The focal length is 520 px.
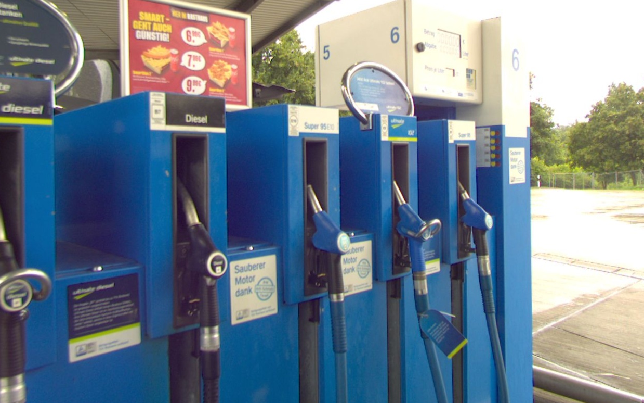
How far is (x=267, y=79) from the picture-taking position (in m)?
1.61

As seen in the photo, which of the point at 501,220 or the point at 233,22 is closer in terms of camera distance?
the point at 233,22

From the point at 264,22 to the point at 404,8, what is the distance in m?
0.54

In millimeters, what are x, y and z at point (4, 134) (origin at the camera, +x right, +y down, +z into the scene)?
(-758, -153, 1181)

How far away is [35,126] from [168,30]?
0.57 meters

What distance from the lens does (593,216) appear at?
650 inches

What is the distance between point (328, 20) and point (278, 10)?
0.73 meters

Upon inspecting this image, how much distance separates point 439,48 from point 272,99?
60cm

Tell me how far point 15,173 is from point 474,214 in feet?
54.8

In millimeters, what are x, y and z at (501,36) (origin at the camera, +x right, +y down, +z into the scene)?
(778, -693, 2255)

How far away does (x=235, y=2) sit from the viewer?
1.37m

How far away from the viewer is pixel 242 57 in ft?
5.02

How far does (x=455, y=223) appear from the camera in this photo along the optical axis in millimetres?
14078

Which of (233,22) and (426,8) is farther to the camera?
(426,8)

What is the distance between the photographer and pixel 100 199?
2.33 metres

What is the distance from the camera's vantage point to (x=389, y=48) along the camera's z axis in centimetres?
193

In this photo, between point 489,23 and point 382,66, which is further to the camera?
point 489,23

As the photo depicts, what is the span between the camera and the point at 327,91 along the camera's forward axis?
1600 mm

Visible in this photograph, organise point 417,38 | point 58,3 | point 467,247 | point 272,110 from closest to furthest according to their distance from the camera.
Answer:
point 58,3
point 272,110
point 417,38
point 467,247

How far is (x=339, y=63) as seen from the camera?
215 centimetres

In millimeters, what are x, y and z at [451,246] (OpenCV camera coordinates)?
(2476, 817, 10187)

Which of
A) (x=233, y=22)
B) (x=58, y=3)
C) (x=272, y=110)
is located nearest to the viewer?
(x=58, y=3)

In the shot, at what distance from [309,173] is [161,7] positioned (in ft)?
2.48
